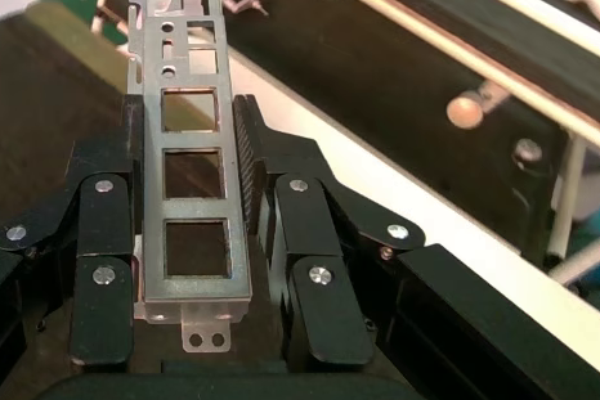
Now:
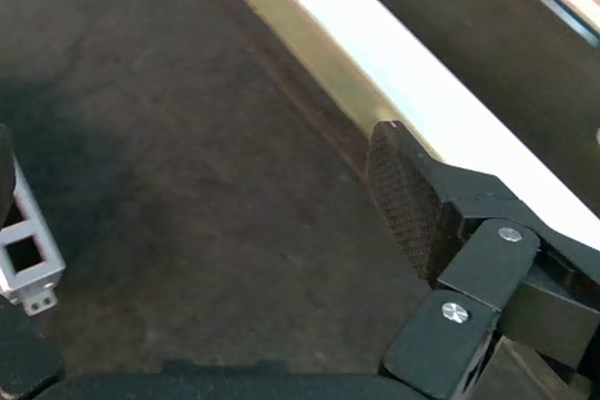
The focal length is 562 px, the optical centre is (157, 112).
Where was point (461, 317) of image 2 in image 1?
on the gripper
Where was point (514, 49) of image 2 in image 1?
[364, 53]
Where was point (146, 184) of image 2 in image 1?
hidden
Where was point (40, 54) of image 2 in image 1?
out of view
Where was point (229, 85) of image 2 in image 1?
[86, 141]
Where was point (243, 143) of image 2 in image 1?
hidden
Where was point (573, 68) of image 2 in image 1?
[416, 60]
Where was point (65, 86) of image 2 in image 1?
out of view
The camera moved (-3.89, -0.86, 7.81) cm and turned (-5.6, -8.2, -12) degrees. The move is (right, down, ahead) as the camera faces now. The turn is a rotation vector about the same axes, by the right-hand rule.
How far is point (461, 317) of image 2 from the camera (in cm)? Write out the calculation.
In image 1: it moves with the camera, so can't triangulate
Depth by eye ~ 8.2 cm
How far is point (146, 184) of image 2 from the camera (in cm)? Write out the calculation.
In image 1: hidden, so can't triangulate
Depth by eye ~ 30.6 cm
